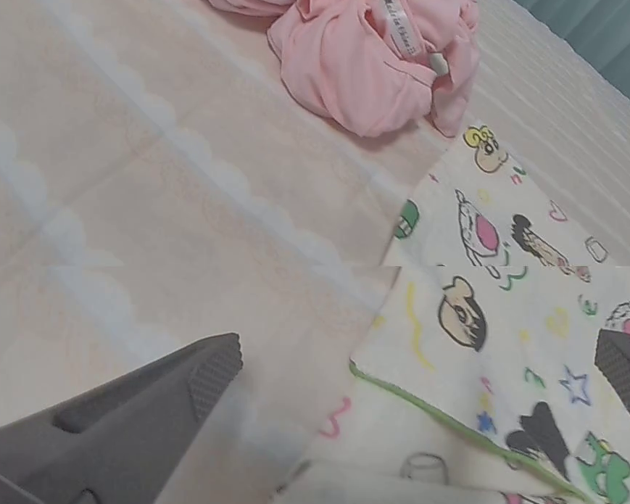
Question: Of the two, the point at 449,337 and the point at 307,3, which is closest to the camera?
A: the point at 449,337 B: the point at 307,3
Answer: A

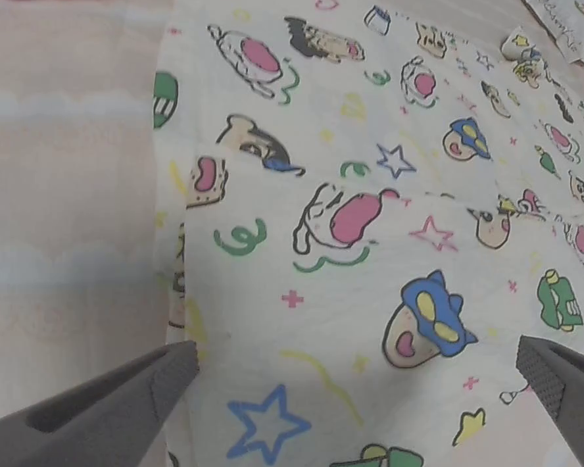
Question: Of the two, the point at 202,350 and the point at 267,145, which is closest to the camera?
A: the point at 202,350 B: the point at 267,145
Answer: A

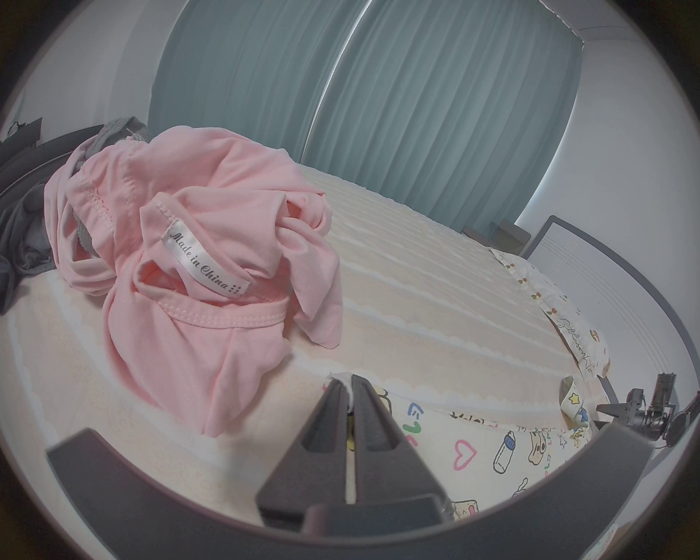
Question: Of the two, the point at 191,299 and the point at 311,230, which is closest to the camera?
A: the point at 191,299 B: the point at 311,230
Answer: A

